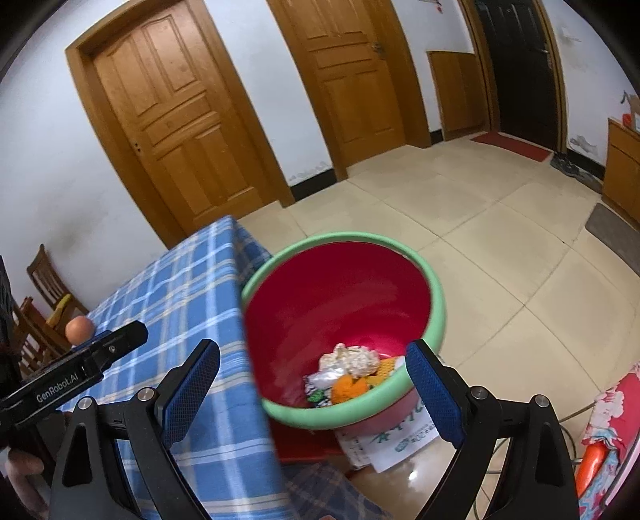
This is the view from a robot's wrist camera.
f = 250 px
1. Checking: how far is the tiled floor at [500, 224] from my camera right now? No need to be exact.
922 millimeters
2. Need depth of the bin at [434, 288] from the camera. No need to be exact.
207 millimeters
3. the depth at the spot at pixel [320, 446]? No need to be exact.
319 millimeters
4. If I'm looking through this camera, how far away is the spot at pixel [273, 139]? No need to be exact.
1394 millimeters
